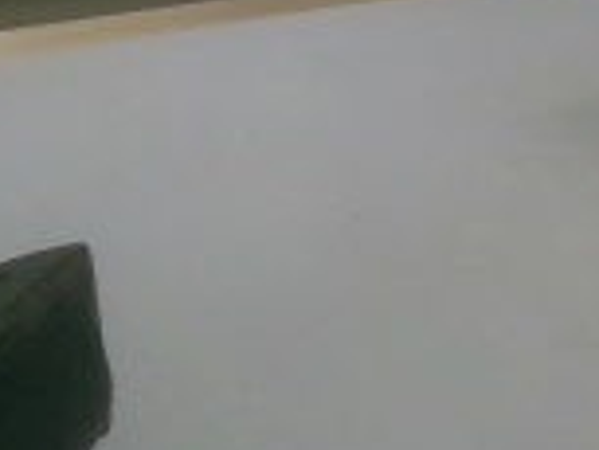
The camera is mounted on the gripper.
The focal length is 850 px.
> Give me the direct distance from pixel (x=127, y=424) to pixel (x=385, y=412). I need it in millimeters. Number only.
64
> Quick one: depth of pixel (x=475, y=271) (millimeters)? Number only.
270
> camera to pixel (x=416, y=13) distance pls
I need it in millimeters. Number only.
496
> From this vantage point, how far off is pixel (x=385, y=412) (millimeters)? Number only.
216
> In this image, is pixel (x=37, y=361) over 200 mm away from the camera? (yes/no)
no
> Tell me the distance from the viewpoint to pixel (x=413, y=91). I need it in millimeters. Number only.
397
